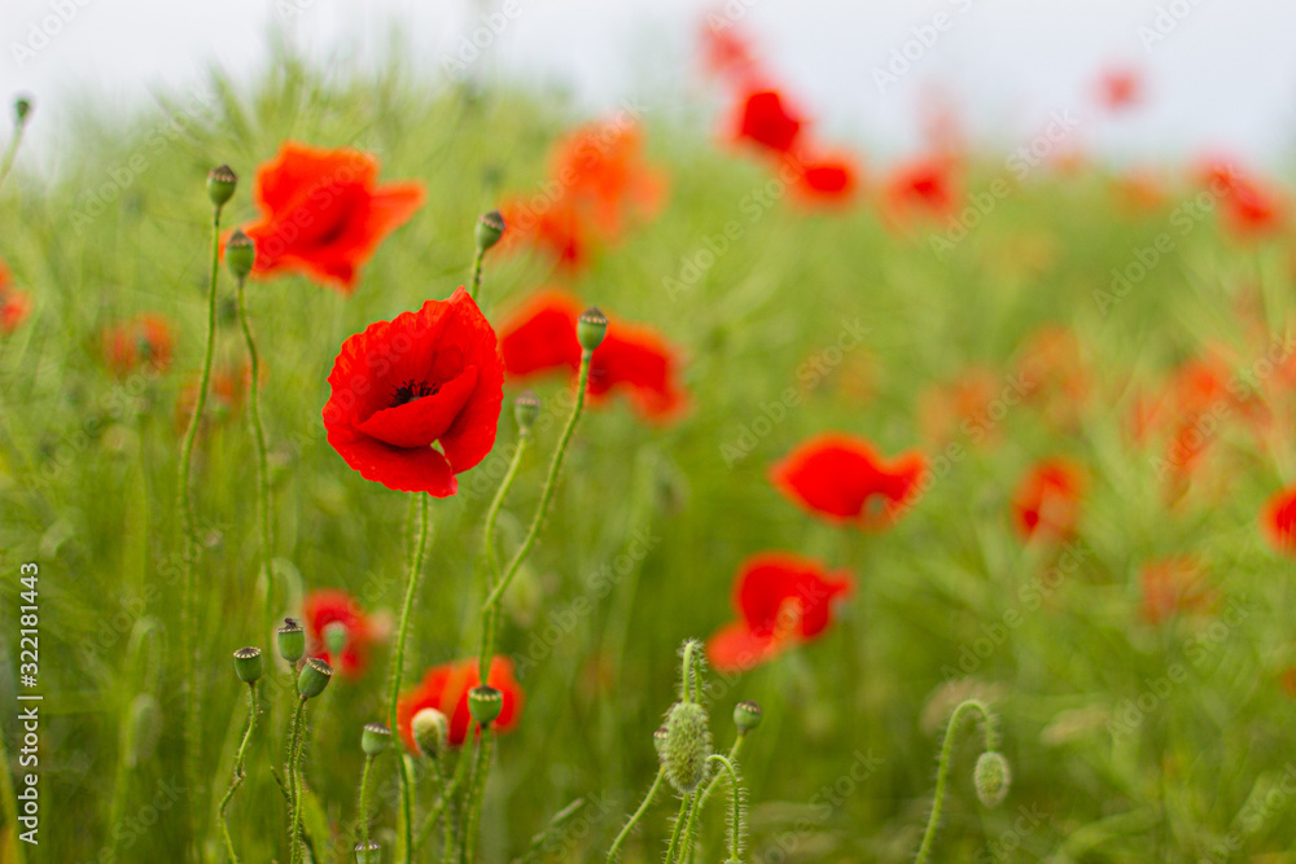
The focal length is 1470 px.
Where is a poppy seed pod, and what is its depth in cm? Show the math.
Position in the image: (687, 745)
Opposite edges: (684, 792), (688, 702)
Span in pixels = sqrt((688 - 684)^2 + (792 - 702)^2) = 90 px
Physical span ≈ 2.6 cm
Depth = focal length * physical span / span in pixels = 1470 * 2.6 / 90 = 42.5 cm
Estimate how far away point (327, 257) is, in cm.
55.1
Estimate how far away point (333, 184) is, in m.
0.556
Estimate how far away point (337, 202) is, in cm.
56.2
